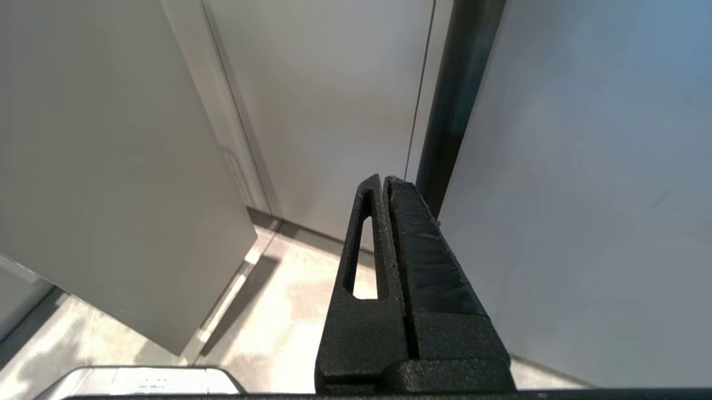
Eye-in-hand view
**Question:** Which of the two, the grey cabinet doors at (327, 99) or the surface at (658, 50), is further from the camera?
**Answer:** The grey cabinet doors at (327, 99).

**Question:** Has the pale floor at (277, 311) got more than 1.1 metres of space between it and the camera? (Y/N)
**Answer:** N.

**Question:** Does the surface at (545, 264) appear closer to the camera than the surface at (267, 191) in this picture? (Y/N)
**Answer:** Y.

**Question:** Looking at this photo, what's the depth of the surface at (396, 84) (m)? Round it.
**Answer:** Approx. 0.46 metres.

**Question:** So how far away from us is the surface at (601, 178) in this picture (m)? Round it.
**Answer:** Approx. 0.35 metres.

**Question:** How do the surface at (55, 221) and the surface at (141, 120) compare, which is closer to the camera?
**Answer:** The surface at (55, 221).

